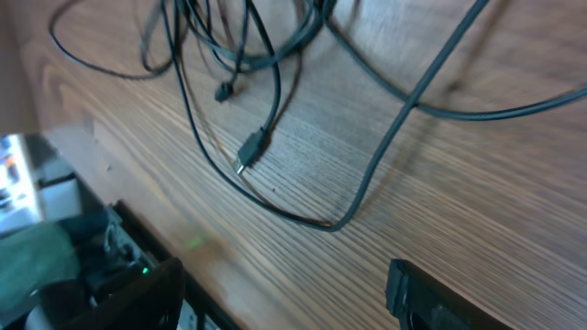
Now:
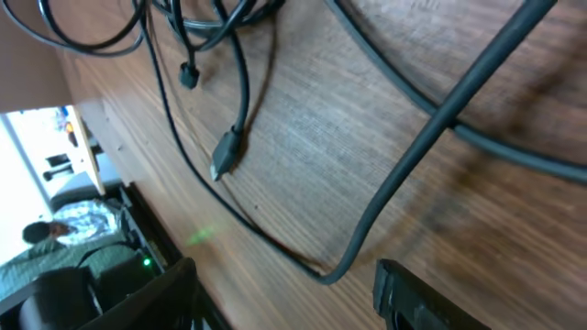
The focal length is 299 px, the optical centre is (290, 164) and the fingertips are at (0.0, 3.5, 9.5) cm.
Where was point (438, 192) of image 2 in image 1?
[410, 149]
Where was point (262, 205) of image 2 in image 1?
[280, 187]
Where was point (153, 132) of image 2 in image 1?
[163, 144]
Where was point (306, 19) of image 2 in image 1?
[325, 54]
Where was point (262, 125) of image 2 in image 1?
[285, 124]
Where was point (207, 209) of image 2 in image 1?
[219, 204]
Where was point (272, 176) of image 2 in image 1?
[291, 161]
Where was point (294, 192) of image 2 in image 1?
[309, 170]
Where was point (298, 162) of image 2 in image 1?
[314, 147]
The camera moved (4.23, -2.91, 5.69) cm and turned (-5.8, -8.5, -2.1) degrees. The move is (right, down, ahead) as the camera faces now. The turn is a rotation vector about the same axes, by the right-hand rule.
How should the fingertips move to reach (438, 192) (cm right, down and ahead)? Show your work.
Match in image 1: (410, 149)
Lens distortion: small
With the camera's turn undone = (410, 149) rotated by (5.8, 8.5, 2.1) degrees = (468, 122)
Parallax in y = 122 - 192 = -70 px
Pixels from centre = 122 - 164 = -42 px
Depth = (focal length × move down - pixels from centre × move ahead) / parallax = (299 × (-2.91) - (-42) × 5.69) / (-70) = (-870.09 - (-238.98)) / (-70) = -631.11 / (-70) = 9.0 cm
Right of the camera = (x - centre x) × depth / focal length = (438 - 290) × 9.0 / 299 = 4.5 cm
Down from the camera = (y - centre y) × depth / focal length = (192 - 164) × 9.0 / 299 = 0.8 cm
From the fingertips = (right, down, depth) - fingertips = (4.5, 0.8, 9.0) - (0.0, 3.5, 9.5) = (4.5, -2.7, -0.5) cm
If I closed now, would that point be between the fingertips? no
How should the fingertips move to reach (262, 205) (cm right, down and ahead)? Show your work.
Match in image 1: (280, 187)
Lens distortion: small
With the camera's turn undone = (280, 187) rotated by (5.8, 8.5, 2.1) degrees = (324, 157)
Parallax in x = 324 - 262 = 62 px
Pixels from centre = 324 - 290 = 34 px
Depth = (focal length × move right - pixels from centre × move ahead) / parallax = (299 × 4.23 - 34 × 5.69) / 62 = (1264.77 - 193.46) / 62 = 1071.31 / 62 = 17.3 cm
Right of the camera = (x - centre x) × depth / focal length = (262 - 290) × 17.3 / 299 = -1.6 cm
Down from the camera = (y - centre y) × depth / focal length = (205 - 164) × 17.3 / 299 = 2.4 cm
From the fingertips = (right, down, depth) - fingertips = (-1.6, 2.4, 17.3) - (0.0, 3.5, 9.5) = (-1.6, -1.1, 7.8) cm
If I closed now, would that point be between the fingertips? no
